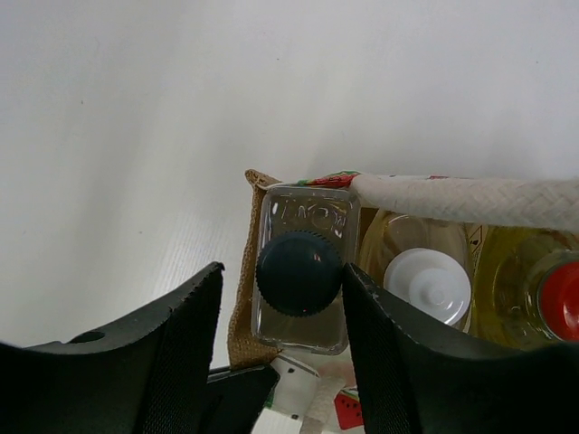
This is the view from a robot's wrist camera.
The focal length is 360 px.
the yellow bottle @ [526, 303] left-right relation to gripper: right
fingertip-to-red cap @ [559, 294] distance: 99 millimeters
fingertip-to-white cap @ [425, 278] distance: 57 millimeters
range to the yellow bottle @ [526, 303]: 131 millimeters
